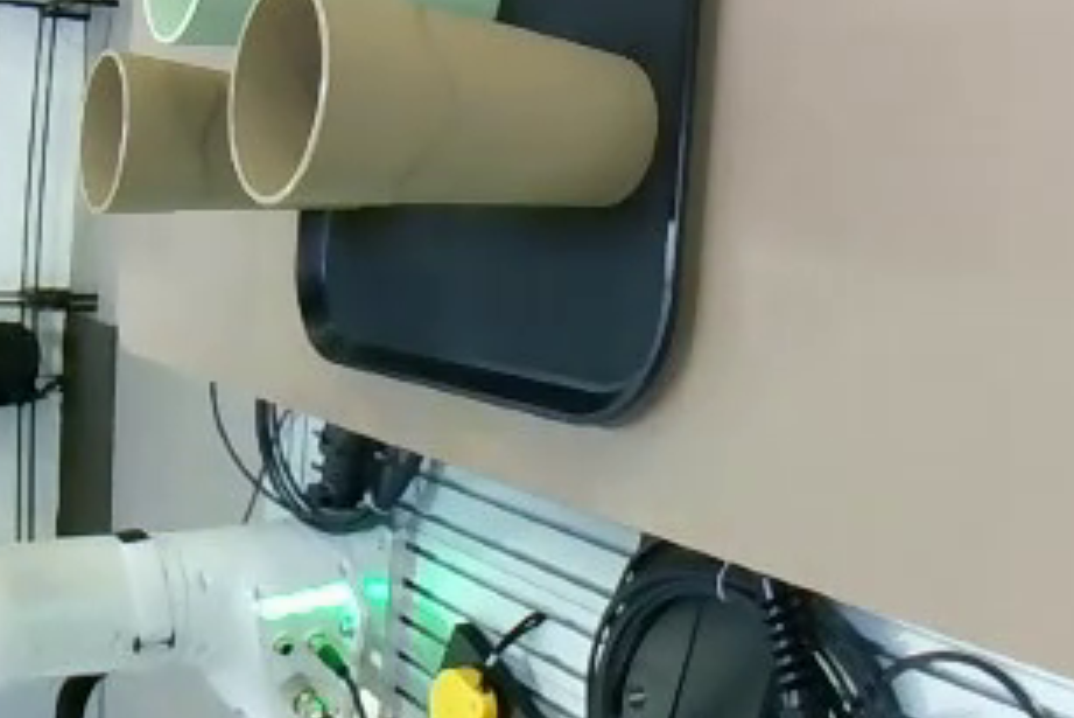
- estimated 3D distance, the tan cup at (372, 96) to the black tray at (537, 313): 18 centimeters
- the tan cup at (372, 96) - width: 7 centimeters
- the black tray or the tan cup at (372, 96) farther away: The black tray
